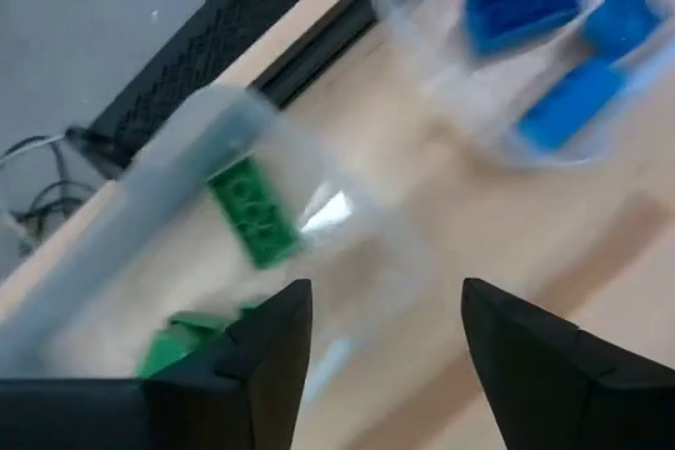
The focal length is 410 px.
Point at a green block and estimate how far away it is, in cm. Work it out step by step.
Position in the image: (240, 188)
Endpoints: (228, 167), (282, 259)
Size in the image = sqrt((282 - 228)^2 + (259 - 167)^2) = 107 px
True size ≈ 6.4 cm
Depth = focal length * true size / size in the image = 410 * 6.4 / 107 = 24.5 cm
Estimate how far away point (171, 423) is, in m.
0.039
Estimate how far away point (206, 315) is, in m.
0.264
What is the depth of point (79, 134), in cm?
26.0
